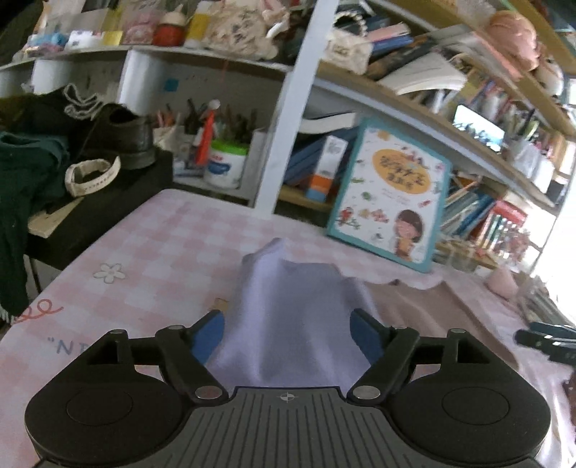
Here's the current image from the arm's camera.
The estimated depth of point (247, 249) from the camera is 38.4 cm.
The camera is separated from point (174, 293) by 25.8 cm.
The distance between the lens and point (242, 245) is 38.8 cm.
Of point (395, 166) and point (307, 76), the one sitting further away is point (395, 166).
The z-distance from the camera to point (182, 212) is 42.3 cm.
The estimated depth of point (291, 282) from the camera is 31.0 cm.
